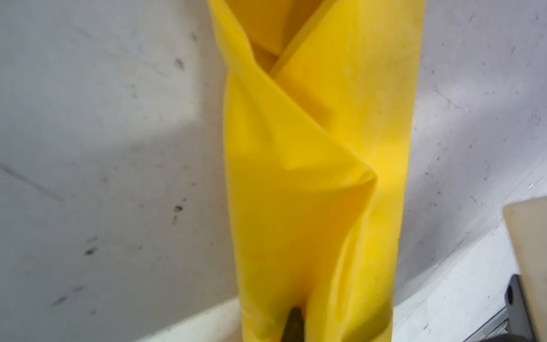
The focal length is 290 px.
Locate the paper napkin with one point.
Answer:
(319, 154)

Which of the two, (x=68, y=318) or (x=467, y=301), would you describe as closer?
(x=68, y=318)

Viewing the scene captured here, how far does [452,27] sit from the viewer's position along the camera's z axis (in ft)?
0.317

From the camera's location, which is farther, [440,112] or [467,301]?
[467,301]

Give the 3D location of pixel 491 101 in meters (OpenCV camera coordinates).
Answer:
(0.102, -0.030, 0.124)

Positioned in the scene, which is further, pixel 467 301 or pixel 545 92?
pixel 467 301

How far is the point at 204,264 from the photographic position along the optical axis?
9.3 centimetres

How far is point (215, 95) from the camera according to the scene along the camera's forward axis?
0.073 metres

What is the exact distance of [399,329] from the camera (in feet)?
0.571

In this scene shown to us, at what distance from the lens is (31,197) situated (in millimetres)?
67

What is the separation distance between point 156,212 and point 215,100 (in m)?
0.031

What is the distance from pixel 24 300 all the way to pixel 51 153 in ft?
0.113

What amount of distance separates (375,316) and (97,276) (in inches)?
4.17

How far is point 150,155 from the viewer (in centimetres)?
7.3

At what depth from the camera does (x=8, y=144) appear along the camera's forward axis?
0.062 metres

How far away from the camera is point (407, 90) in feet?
0.302

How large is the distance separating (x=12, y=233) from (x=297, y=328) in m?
0.069

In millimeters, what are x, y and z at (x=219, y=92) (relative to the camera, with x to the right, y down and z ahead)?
(-13, -18, 73)
